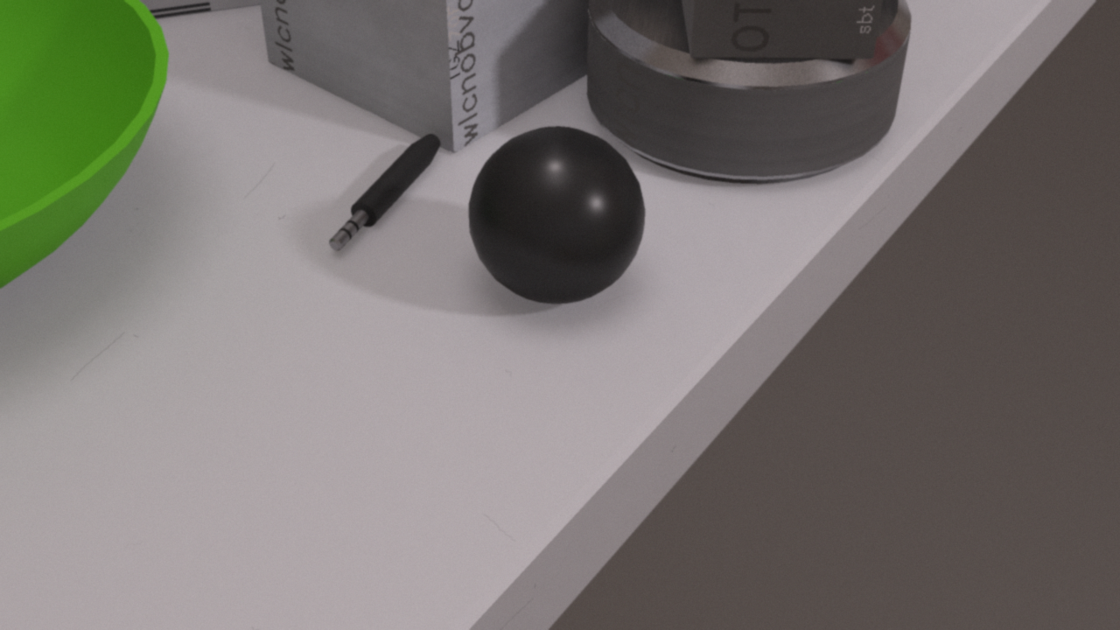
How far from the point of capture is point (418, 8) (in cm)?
35.0

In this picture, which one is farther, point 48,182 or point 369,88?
point 369,88

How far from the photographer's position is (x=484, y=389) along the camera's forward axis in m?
0.299

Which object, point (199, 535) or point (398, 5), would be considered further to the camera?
point (398, 5)

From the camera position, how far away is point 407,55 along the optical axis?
1.188 ft

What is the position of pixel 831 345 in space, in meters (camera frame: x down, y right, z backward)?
(0.036, 0.327, -1.679)

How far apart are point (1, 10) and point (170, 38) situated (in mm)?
57

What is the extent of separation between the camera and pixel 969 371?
1643 mm

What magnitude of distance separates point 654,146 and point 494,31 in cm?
5.1

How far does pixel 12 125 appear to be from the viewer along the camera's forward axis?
0.366 meters

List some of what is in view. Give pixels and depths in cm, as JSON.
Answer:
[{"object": "ball", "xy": [556, 214], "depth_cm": 29.5}]

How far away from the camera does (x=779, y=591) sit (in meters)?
1.387

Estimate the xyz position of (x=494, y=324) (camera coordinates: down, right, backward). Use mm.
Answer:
(2, -15, -316)

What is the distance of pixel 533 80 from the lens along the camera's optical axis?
0.383m

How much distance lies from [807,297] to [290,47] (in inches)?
6.40

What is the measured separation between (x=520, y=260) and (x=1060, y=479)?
1.341 meters

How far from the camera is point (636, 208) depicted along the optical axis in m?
0.305

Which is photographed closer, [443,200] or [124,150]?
[124,150]
